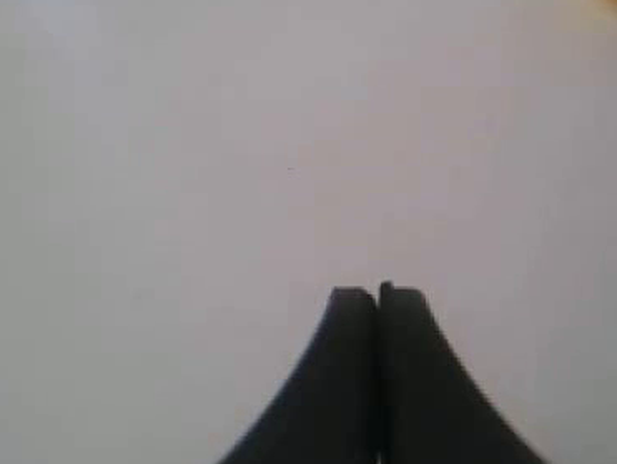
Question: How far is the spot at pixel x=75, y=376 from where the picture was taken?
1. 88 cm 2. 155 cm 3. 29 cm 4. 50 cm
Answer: 3.

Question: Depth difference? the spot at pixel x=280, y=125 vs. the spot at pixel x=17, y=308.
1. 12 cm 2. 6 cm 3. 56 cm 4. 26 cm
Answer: 2.

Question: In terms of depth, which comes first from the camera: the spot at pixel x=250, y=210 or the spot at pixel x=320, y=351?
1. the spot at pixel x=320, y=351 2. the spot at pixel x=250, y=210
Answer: 1.

